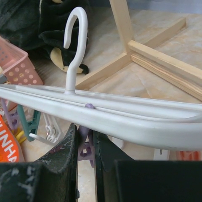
<question>Of point (x=69, y=152) and point (x=150, y=190), which lies nearer to the camera? Reply in plain English.</question>
<answer>It looks like point (x=150, y=190) is nearer.</answer>
<question>Depth of point (x=151, y=81) from the viewer, in cm? Reply in plain English.</question>
<answer>Maybe 31.7 cm.</answer>
<question>Please tell me the depth of point (x=136, y=55) as seen from the camera. Measure in cm. Reply in plain English.</question>
<answer>It's 34.8 cm away.</answer>
<question>Would you say point (x=132, y=133) lies more than 20 cm from where the camera is?</question>
<answer>no</answer>
